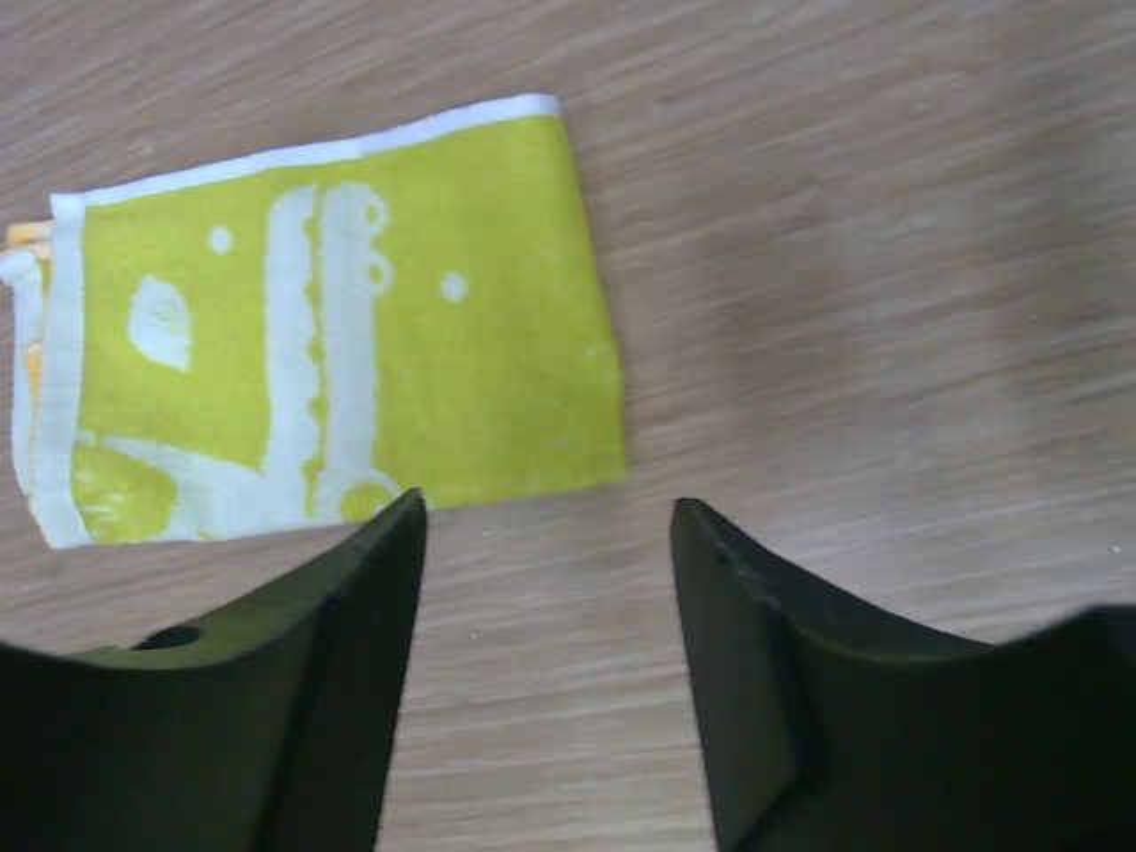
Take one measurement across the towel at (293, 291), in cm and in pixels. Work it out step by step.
Real size ≈ 13.8 cm
Opposite edges: (267, 153), (337, 523)
Apparent size = √((337 − 267)² + (523 − 153)²) = 377 px
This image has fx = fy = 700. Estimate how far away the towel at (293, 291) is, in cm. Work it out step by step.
Distance from the camera = focal length × real size / apparent size = 700 × 13.8 / 377 = 25.6 cm
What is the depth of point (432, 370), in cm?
24.6
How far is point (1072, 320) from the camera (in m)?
0.21
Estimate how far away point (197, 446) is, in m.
0.27
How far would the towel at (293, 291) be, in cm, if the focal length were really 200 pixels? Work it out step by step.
Distance from the camera = focal length × real size / apparent size = 200 × 13.8 / 377 = 7.3 cm
